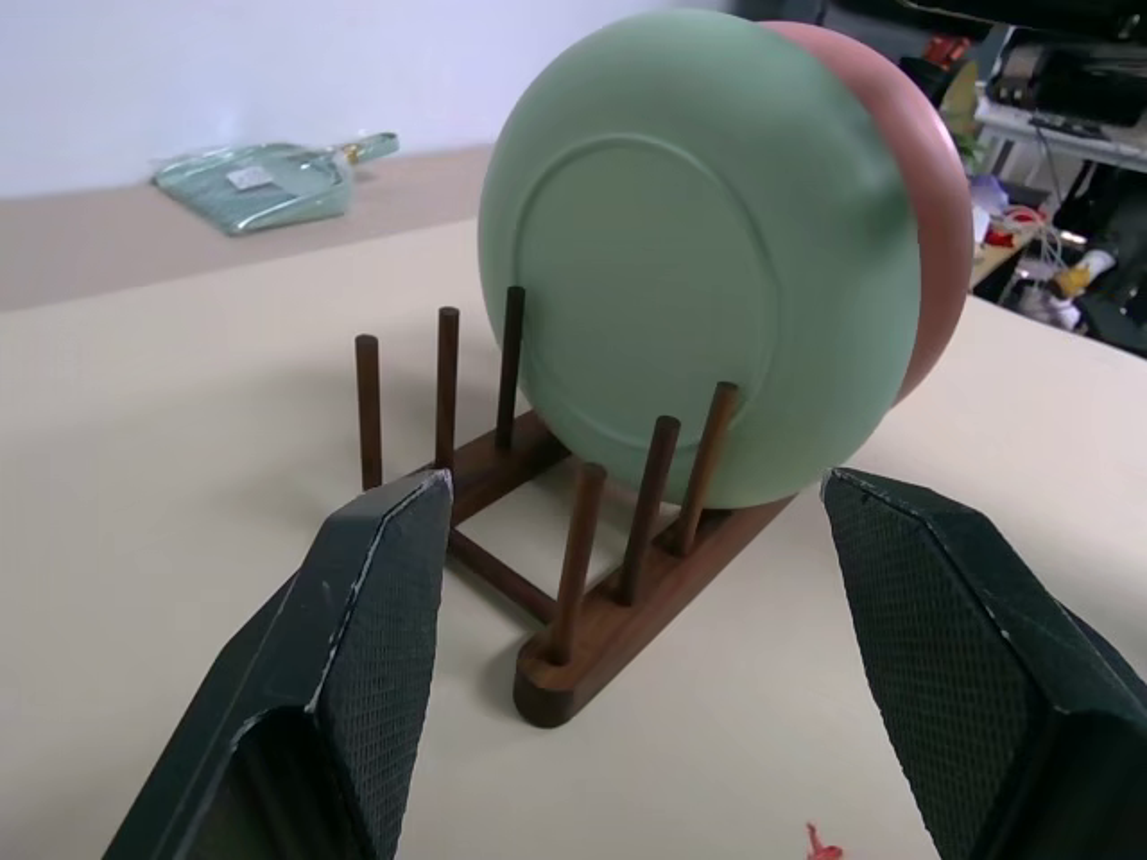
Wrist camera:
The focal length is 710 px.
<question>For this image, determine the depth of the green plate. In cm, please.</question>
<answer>Depth: 23.4 centimeters.</answer>
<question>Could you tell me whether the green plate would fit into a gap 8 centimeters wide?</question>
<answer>No.</answer>
